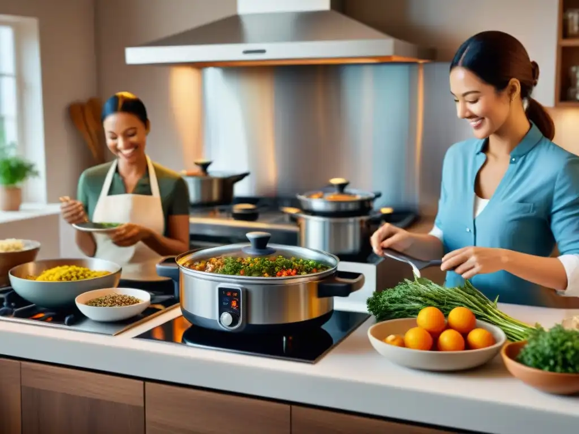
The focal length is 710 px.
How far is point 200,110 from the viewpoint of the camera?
4359mm

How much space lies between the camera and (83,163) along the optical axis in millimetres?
4516

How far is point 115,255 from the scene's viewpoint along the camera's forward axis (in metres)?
2.63

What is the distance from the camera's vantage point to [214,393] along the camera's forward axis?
157cm

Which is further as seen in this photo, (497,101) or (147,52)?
(147,52)

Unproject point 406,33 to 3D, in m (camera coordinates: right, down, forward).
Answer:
(0.62, -0.97, 3.78)

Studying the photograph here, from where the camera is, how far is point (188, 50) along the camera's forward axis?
3484 millimetres

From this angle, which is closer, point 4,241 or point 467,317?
point 467,317

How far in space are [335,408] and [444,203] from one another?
100 centimetres

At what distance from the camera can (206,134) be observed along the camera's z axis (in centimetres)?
436

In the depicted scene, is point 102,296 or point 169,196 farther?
point 169,196

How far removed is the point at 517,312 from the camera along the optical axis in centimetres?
191

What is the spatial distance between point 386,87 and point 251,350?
8.42ft

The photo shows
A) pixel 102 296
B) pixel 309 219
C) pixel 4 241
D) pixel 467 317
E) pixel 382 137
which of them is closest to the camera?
pixel 467 317

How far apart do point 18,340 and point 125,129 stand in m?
0.94

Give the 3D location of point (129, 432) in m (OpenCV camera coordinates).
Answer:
(-0.37, 0.50, 1.67)

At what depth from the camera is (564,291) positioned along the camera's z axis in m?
1.89

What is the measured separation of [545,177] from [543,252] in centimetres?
24

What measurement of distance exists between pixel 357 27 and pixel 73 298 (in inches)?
79.1

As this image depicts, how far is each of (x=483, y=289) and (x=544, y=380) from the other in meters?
0.88

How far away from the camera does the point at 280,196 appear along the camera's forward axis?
4.21m

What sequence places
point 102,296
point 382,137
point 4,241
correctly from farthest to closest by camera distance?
point 382,137 → point 4,241 → point 102,296

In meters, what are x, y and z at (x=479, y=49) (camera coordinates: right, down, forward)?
(0.51, -0.45, 1.90)
